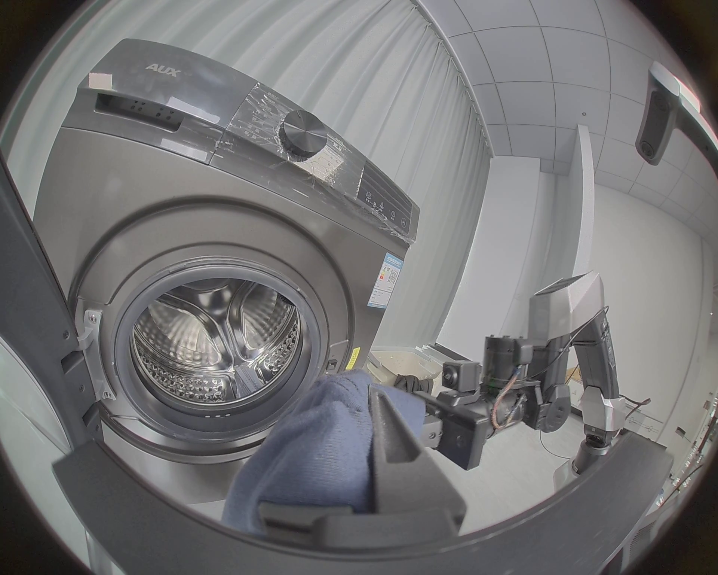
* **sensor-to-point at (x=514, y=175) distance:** 6 feet
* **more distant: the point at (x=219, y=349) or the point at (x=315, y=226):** the point at (x=219, y=349)
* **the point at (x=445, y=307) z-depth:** 7 feet
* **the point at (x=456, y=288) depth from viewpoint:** 8 feet
